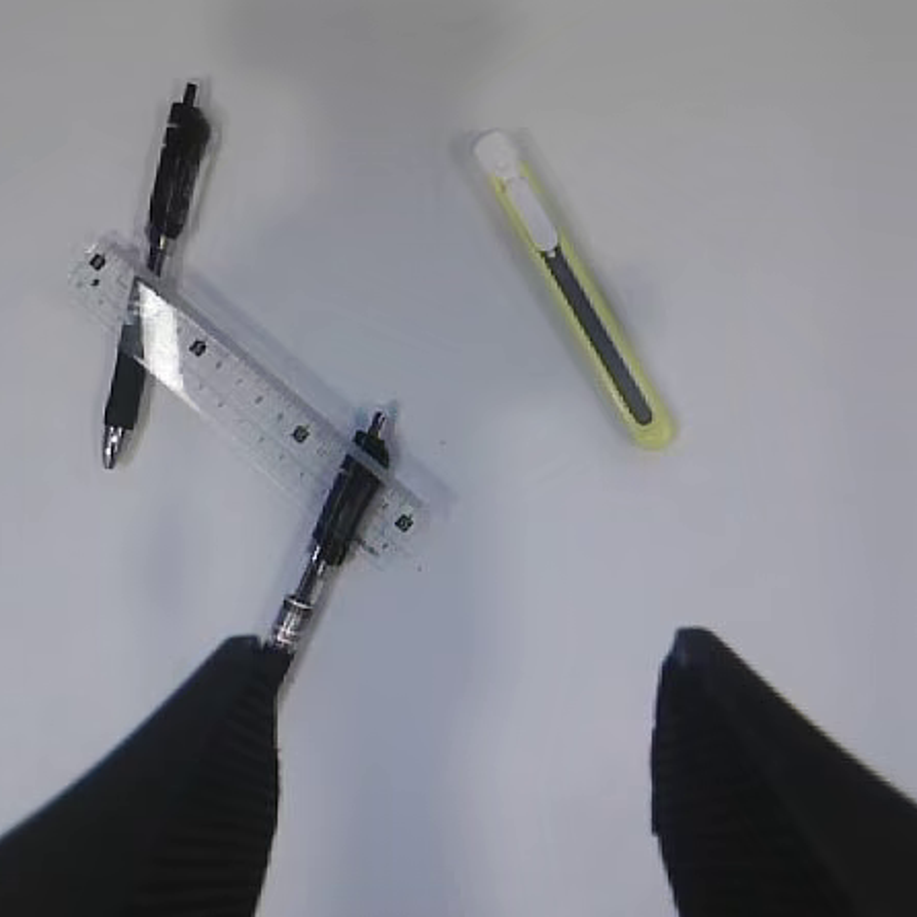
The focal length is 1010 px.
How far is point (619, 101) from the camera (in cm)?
36.9
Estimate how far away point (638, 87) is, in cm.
36.9
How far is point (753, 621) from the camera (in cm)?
35.7
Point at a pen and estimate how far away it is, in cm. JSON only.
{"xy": [186, 128], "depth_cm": 37.5}
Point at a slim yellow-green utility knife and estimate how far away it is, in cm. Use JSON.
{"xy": [593, 323], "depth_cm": 36.0}
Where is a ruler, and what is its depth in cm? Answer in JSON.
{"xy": [190, 354], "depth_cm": 37.1}
